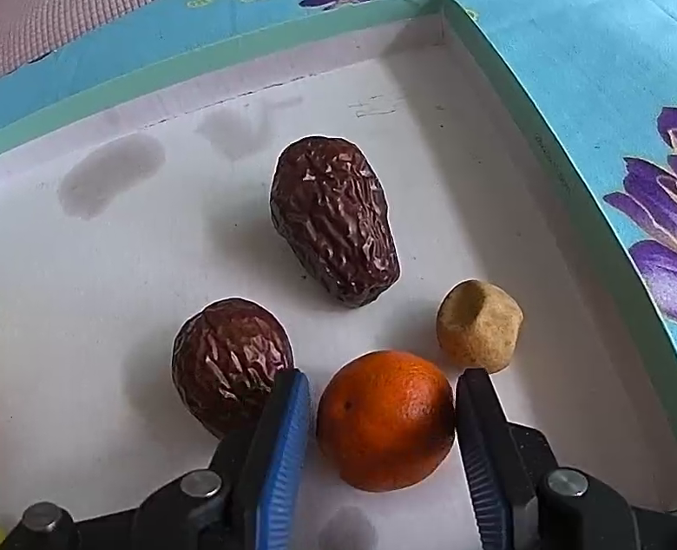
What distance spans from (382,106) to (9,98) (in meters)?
0.279

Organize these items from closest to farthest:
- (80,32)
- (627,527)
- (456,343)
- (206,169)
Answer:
(627,527), (456,343), (206,169), (80,32)

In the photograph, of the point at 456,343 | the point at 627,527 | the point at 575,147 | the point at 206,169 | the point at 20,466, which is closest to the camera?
the point at 627,527

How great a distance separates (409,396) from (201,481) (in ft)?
0.167

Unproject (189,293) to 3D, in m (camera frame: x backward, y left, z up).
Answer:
(-0.187, 0.054, -0.007)

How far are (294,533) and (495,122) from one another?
166 mm

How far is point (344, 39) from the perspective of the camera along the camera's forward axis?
0.768 ft

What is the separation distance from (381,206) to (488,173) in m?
0.051

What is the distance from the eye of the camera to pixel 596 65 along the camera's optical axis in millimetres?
211

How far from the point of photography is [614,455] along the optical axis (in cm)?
12.7

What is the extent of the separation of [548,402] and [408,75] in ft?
0.525

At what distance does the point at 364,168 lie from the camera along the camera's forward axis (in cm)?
16.7

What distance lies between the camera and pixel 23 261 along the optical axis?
217mm

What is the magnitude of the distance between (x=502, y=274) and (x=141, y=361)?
126 mm

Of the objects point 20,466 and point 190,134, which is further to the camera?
point 190,134

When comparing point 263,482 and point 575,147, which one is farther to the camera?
point 575,147

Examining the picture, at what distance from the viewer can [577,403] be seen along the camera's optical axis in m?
0.138

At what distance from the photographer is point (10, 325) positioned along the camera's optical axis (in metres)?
0.197

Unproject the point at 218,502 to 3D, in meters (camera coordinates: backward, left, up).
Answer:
(-0.077, 0.019, -0.036)

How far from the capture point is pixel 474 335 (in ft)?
0.440

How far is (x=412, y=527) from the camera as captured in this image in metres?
0.131

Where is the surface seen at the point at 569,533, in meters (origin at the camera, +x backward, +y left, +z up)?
(-0.067, -0.033, -0.039)

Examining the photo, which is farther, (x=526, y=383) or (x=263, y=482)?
(x=526, y=383)
